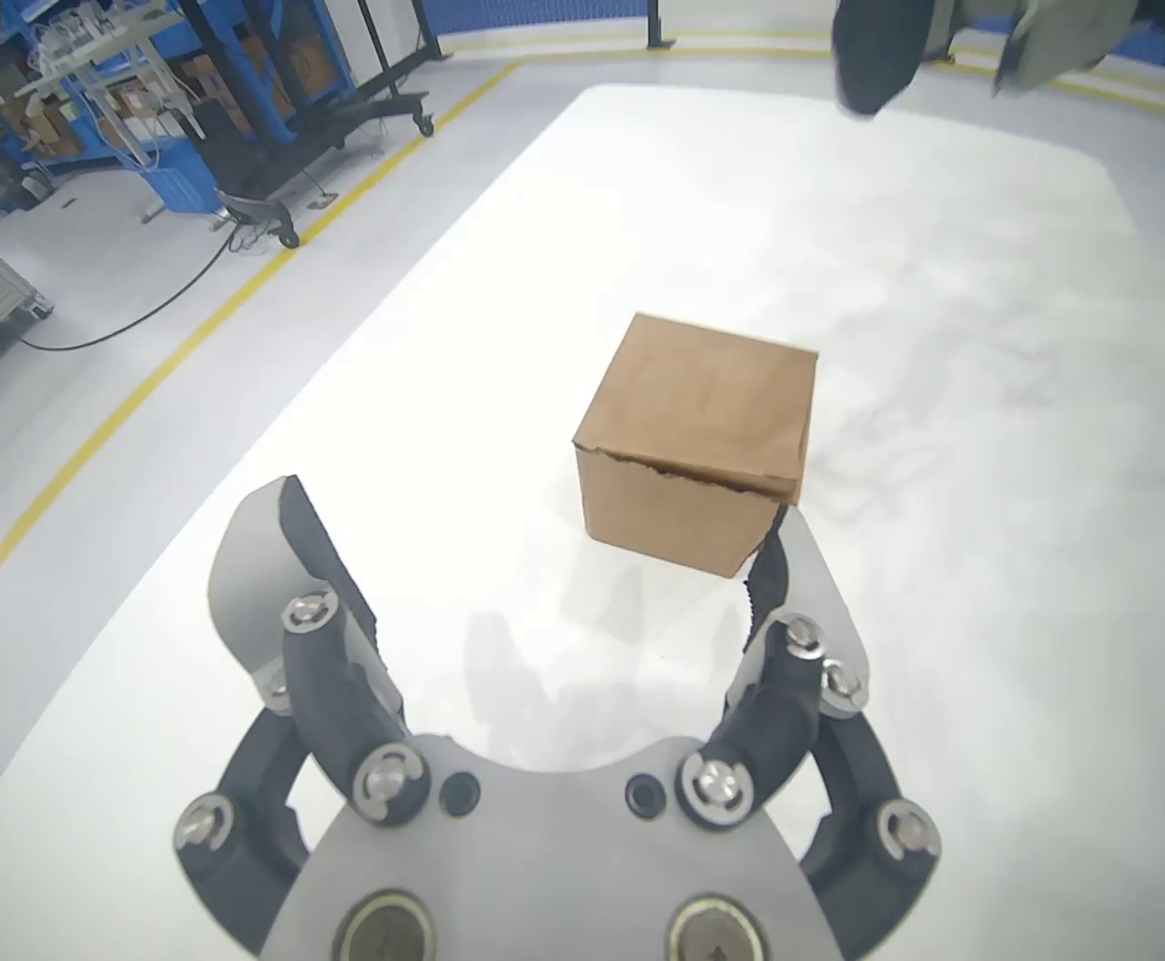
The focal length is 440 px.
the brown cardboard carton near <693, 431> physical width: 7.9 cm.
